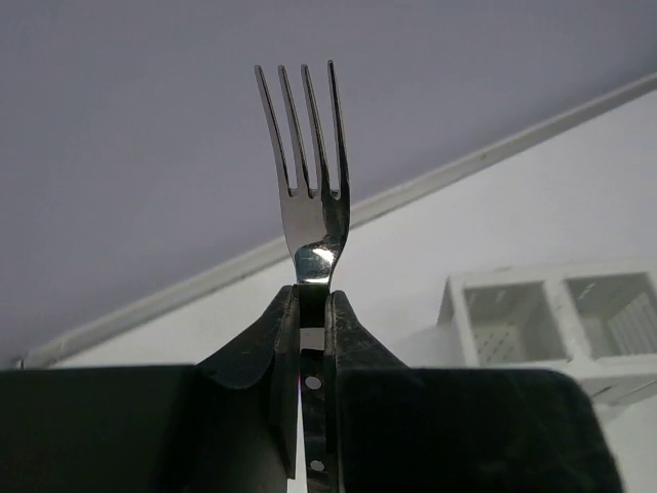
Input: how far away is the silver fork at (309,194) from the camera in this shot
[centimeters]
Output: 15.0
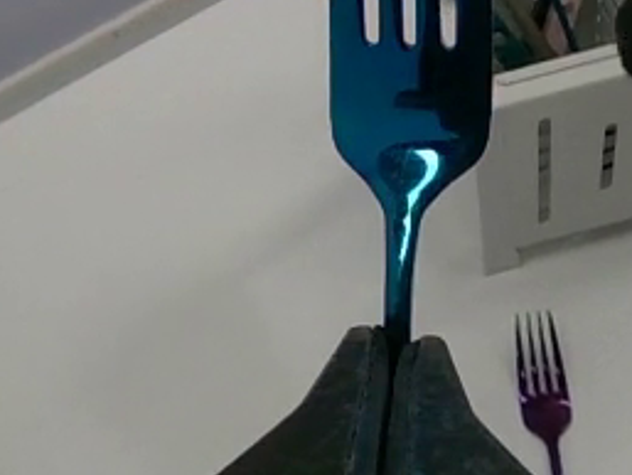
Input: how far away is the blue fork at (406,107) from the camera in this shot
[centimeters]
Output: 13.7
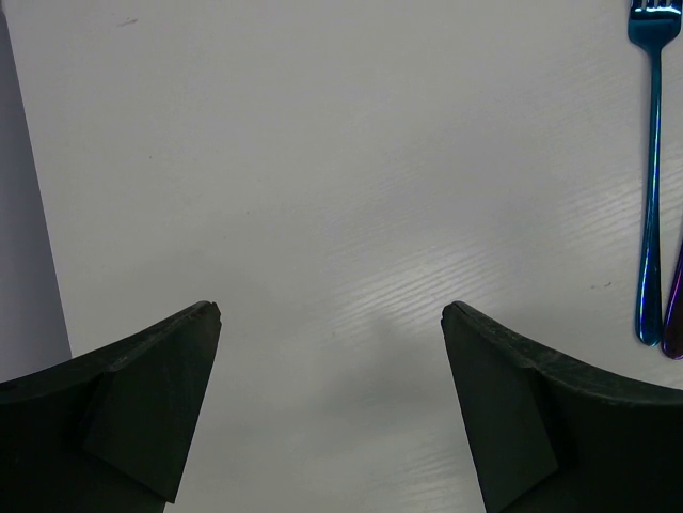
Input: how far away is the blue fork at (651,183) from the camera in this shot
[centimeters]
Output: 21.4
